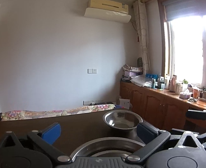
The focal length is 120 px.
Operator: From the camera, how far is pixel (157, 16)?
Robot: 162.4 centimetres.
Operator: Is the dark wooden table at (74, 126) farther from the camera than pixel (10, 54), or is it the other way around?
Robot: Pixel (10, 54).
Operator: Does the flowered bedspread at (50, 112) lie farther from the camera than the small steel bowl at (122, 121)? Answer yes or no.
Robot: Yes.
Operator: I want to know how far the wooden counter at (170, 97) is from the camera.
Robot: 119.1 centimetres.
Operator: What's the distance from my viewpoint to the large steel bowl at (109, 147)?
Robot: 24.2 centimetres.
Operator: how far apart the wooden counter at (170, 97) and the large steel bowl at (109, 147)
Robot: 121.1 centimetres.
